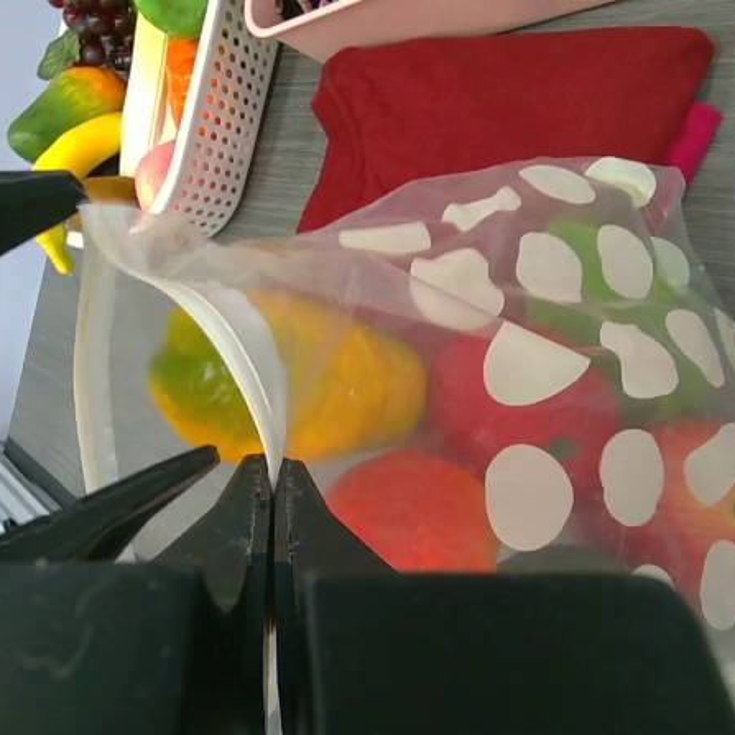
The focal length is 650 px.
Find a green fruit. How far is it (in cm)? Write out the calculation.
Position in the image: (83, 94)
Edge pixels: (8, 140), (117, 75)
Size in the image = √((117 − 8)² + (140 − 75)²) = 127 px
Actual size ≈ 11.3 cm
Distance from the camera = focal length × actual size ÷ size in the image = 650 × 11.3 ÷ 127 = 57.8 cm
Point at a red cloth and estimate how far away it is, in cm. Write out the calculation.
Position in the image: (423, 107)
Edge pixels: (330, 139), (708, 68)
Size in the image = √((708 − 330)² + (139 − 68)²) = 385 px
Actual size ≈ 21.1 cm
Distance from the camera = focal length × actual size ÷ size in the image = 650 × 21.1 ÷ 385 = 35.6 cm
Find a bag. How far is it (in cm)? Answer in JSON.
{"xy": [500, 362], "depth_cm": 20.0}
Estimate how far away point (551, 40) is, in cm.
33.3
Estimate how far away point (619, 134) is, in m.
0.299
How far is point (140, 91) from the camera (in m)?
0.533
